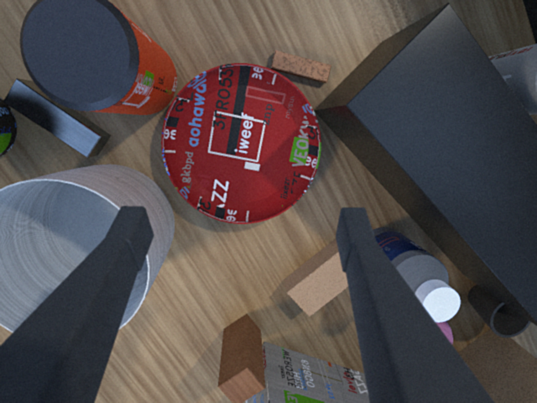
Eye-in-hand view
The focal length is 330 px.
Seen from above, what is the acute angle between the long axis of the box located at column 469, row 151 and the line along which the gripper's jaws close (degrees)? 45
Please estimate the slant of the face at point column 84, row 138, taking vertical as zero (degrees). 90
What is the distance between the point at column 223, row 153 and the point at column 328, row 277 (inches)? 6.4
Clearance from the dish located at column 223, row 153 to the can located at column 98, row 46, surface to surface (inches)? 0.2
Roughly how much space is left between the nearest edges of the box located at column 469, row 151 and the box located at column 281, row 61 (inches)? 0.4
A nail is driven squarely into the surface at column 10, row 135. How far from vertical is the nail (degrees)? 90
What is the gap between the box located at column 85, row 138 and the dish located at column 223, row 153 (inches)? 2.1
